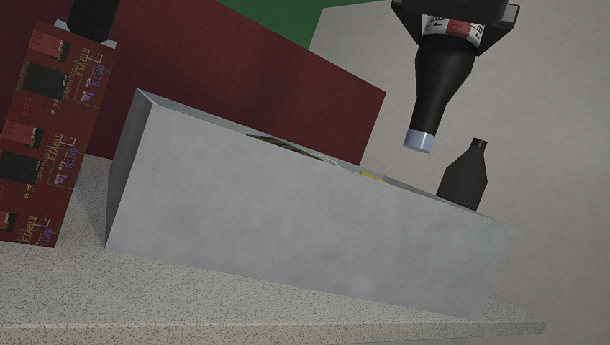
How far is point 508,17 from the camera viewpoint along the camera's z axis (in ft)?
1.200

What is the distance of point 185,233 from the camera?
52.0 cm

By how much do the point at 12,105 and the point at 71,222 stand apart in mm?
180

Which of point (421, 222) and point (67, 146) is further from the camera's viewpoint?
point (421, 222)

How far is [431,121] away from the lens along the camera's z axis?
0.458 m

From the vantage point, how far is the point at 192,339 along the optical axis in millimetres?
403

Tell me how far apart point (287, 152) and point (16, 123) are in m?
0.281

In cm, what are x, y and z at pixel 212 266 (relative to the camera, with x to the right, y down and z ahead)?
(-11.3, 11.5, 54.2)

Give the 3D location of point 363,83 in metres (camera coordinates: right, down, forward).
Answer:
(0.181, -0.274, 1.366)

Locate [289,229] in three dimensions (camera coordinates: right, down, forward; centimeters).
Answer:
(-2.0, 7.4, 57.2)

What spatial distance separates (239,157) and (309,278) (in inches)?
7.76

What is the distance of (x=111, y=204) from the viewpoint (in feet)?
1.875

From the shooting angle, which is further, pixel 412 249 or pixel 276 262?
pixel 412 249

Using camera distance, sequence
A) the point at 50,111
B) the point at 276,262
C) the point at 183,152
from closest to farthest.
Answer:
1. the point at 50,111
2. the point at 183,152
3. the point at 276,262

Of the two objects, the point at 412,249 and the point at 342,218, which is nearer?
the point at 342,218

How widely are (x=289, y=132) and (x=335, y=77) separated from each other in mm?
216

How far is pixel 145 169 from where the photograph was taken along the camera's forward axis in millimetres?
487

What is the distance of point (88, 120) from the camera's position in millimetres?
435

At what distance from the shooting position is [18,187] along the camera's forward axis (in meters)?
0.419

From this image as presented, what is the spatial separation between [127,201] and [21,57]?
543 millimetres

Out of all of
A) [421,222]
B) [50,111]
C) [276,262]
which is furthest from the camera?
[421,222]

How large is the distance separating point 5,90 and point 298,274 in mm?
669

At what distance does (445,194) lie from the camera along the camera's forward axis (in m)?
0.915
